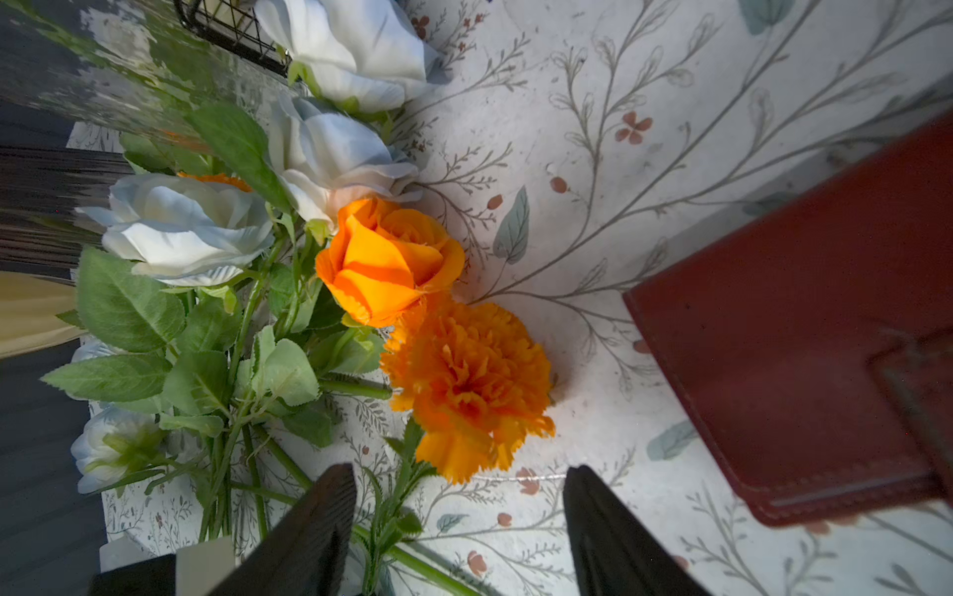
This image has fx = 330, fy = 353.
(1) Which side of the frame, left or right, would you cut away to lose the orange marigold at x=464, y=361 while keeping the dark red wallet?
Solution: left
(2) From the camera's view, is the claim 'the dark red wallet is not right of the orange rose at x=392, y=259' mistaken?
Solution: yes
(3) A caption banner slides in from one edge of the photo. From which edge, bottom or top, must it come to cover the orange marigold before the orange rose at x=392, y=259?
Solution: bottom
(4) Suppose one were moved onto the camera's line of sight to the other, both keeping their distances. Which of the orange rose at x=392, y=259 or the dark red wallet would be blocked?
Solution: the orange rose
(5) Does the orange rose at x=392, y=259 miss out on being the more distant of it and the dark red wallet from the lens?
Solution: no
